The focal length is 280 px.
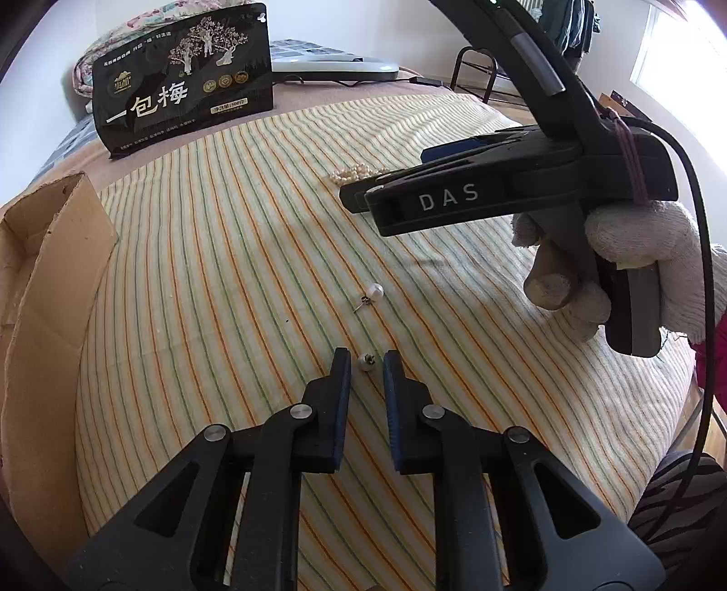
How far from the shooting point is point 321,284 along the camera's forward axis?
14.4 cm

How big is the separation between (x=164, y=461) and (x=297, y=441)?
0.081 meters

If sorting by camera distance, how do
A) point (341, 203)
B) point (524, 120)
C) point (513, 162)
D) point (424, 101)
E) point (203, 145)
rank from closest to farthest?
point (513, 162) < point (341, 203) < point (203, 145) < point (424, 101) < point (524, 120)

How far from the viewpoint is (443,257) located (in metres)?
0.165

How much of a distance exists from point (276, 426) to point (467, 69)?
2.405 metres

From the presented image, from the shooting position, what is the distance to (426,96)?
0.348m

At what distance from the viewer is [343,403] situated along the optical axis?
0.084 m

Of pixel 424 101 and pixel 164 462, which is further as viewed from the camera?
pixel 424 101

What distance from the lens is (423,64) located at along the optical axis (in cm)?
150.8

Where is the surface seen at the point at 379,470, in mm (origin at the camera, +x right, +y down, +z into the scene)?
(6, 75, 97)

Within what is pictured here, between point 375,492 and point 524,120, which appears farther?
point 524,120

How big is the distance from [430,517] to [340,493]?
40mm

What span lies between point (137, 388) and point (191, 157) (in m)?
0.211

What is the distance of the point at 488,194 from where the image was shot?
82mm

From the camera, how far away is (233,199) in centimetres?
17.5

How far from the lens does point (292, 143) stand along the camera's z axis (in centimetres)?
22.4

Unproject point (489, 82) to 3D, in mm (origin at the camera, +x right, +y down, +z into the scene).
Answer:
(767, -1259, 1251)

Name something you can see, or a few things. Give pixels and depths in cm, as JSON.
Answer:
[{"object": "pearl earring", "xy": [366, 362], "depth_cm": 12.4}]
